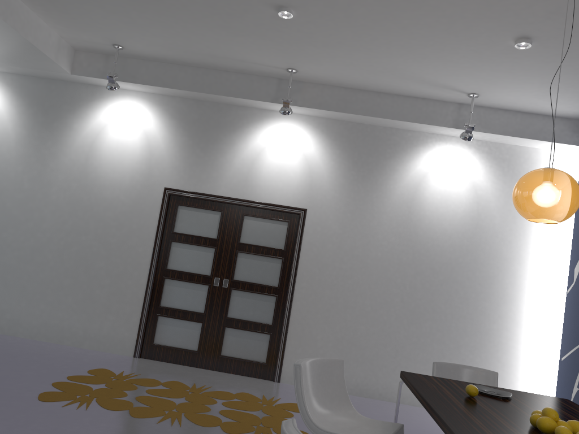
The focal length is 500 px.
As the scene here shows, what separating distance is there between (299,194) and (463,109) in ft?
6.99

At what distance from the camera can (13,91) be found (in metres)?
6.34

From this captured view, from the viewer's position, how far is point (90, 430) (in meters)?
3.56

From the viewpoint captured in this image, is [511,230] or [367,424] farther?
[511,230]

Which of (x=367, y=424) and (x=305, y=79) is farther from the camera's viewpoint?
(x=305, y=79)

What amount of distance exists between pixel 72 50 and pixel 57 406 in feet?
13.4

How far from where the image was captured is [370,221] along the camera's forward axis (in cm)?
597

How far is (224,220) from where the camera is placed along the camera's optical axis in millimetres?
6074

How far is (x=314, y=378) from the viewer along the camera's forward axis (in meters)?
3.20

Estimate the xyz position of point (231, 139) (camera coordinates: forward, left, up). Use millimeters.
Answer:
(6149, 711, 946)

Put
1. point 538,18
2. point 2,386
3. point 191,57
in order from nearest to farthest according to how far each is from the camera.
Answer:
1. point 538,18
2. point 2,386
3. point 191,57

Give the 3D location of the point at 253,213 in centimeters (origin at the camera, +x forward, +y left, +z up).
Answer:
(607, 44, 4)

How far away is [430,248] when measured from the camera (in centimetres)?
591

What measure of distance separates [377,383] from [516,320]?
1.75m

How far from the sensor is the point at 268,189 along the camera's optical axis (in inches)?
239

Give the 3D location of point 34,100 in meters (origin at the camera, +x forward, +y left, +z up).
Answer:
(6.31, 3.21, 1.47)

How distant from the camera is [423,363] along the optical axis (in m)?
5.78

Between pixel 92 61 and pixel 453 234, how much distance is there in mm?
4771

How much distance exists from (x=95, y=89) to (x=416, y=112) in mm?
3953

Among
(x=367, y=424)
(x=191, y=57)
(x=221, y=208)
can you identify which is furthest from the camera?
(x=221, y=208)

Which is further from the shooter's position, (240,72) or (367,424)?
(240,72)

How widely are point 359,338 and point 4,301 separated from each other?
4288 mm

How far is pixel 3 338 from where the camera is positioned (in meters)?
5.83
